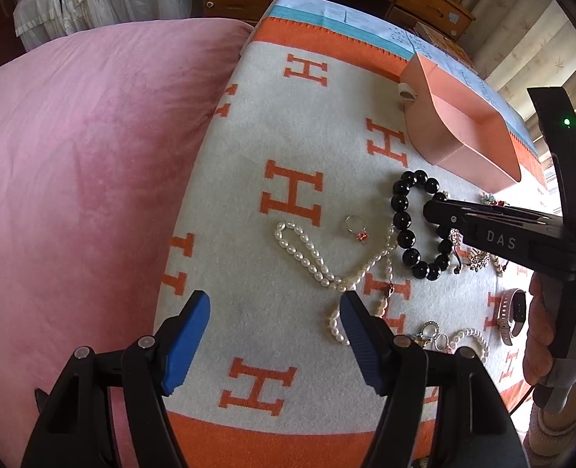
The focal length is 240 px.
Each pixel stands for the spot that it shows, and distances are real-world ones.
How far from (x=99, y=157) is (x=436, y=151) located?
466mm

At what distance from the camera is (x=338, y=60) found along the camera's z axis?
229 mm

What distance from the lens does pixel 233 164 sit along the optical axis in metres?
0.179

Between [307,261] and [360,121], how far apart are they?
0.147 meters

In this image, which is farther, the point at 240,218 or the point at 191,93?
the point at 191,93

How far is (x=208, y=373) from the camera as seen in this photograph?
145mm

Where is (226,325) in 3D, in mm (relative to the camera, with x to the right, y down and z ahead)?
(-42, 64, 155)

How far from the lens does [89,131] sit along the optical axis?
0.290 m

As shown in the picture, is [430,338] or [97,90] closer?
[430,338]

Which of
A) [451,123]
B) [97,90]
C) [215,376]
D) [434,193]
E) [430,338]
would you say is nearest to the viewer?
[215,376]

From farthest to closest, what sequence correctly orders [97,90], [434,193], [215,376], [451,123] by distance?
[97,90]
[451,123]
[434,193]
[215,376]

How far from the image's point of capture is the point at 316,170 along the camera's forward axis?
7.45 inches

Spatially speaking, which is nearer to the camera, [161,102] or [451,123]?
[451,123]

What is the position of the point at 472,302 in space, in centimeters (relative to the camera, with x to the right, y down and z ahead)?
(19.6, 7.3, 19.1)

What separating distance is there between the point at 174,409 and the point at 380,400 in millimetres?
168

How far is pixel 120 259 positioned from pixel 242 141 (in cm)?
23.2

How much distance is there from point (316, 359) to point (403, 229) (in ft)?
0.398

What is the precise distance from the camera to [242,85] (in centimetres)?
19.8

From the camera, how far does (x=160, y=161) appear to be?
304 millimetres

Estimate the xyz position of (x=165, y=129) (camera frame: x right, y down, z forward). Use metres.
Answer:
(-0.191, -0.164, 0.314)

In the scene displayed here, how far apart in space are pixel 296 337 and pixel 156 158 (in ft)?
1.004

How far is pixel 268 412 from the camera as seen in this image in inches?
5.70

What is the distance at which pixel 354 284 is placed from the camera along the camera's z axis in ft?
0.564
